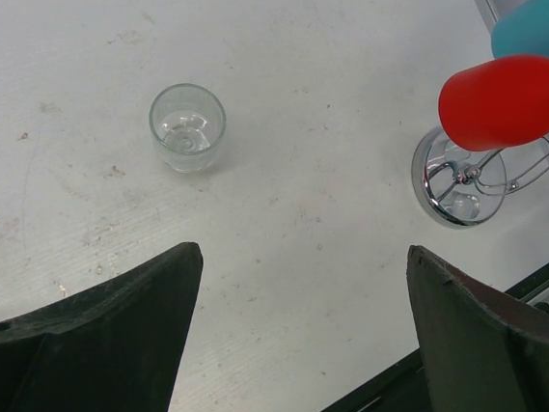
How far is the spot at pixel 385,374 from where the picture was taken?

516 mm

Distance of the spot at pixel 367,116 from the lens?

556 mm

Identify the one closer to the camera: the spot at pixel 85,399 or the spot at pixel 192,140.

the spot at pixel 85,399

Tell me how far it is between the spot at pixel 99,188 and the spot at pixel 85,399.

424 mm

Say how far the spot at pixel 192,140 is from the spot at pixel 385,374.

371 mm

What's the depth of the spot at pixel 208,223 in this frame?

493 mm

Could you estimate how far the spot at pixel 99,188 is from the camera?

473 mm

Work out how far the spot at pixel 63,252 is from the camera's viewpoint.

457 mm

